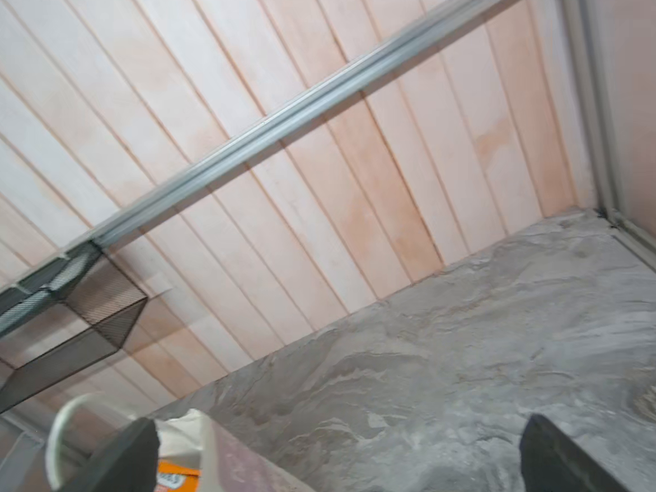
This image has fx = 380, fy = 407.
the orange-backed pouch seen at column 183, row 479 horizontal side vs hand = left
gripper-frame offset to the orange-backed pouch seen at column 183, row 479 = 13.1 cm left, 22.2 cm down, 12.4 cm forward
